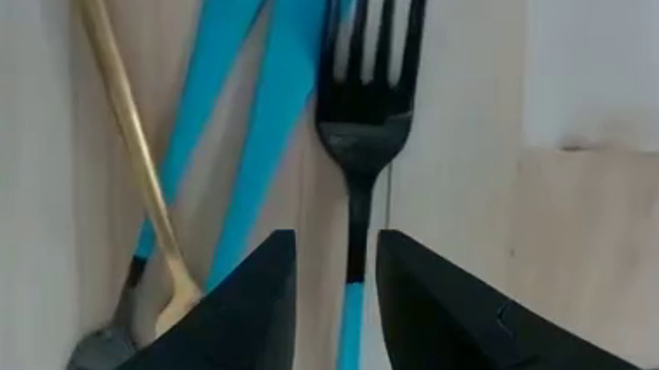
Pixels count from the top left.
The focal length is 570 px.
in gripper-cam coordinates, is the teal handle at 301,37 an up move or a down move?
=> up
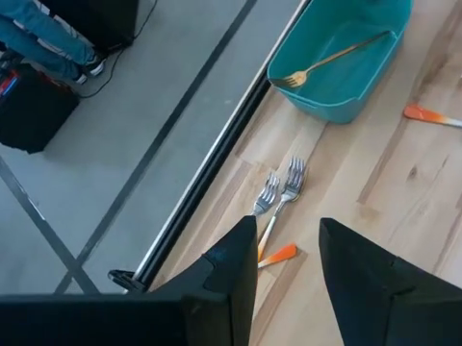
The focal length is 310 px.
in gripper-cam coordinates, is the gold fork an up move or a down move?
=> up
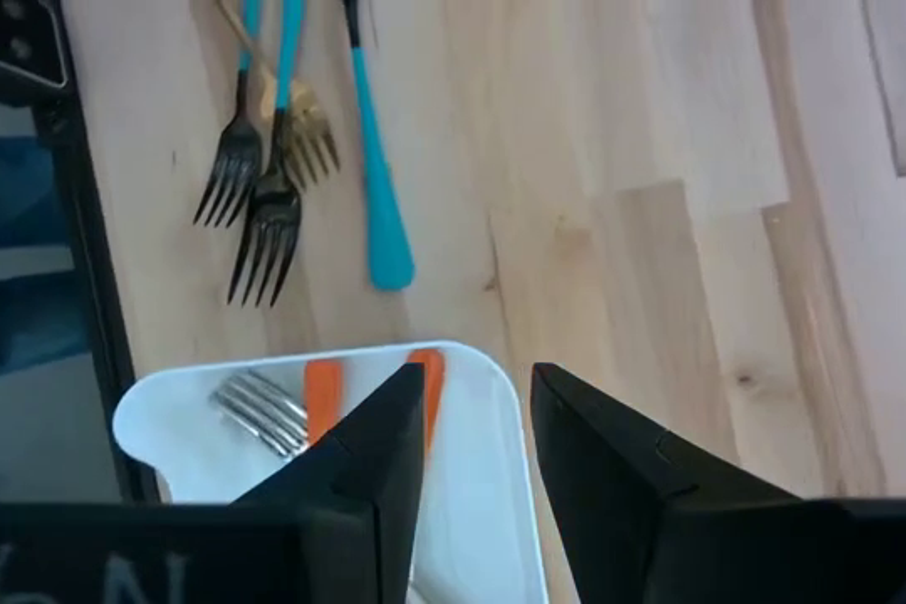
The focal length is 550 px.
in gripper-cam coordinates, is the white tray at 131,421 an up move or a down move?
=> down
